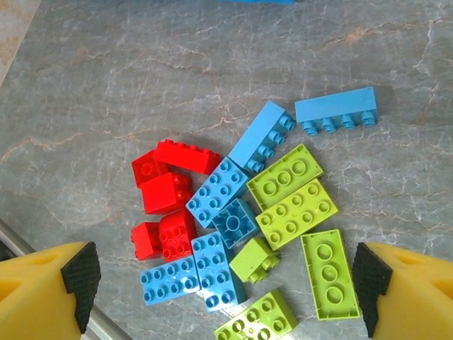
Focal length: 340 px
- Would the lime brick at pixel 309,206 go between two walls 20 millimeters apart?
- nope
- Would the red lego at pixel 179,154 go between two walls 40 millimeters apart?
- yep
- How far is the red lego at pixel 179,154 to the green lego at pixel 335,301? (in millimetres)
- 185 millimeters
